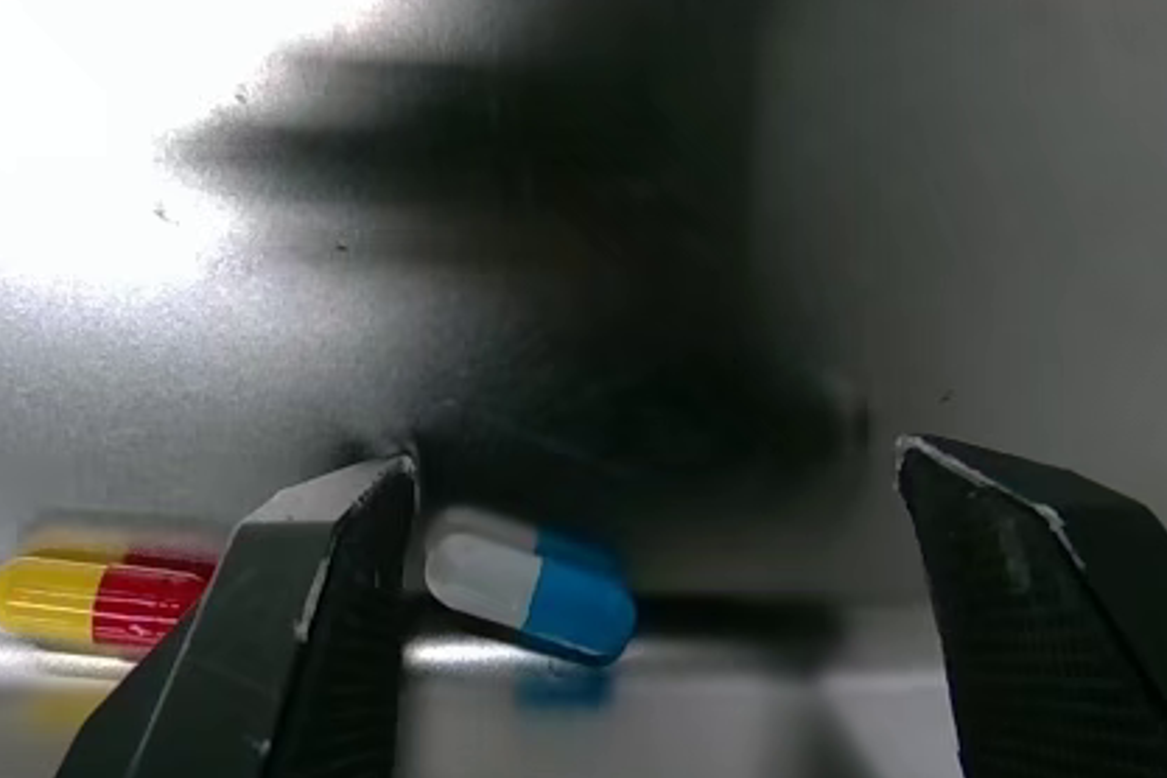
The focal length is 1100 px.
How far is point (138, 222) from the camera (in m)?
0.095
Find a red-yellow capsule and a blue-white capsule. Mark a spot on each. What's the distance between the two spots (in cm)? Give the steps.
Red-yellow capsule: at (102, 594), depth ≈ 9.9 cm
Blue-white capsule: at (527, 589), depth ≈ 10.3 cm
Offset in the image plane ≈ 3.9 cm
Depth offset = 10.3 − 9.9 = 0.4 cm
Straight-line distance = √(offset in the image plane² + depth offset²) = √(3.9² + 0.4²) = 3.9 cm
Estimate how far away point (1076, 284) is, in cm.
10.4
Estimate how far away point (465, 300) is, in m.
0.099
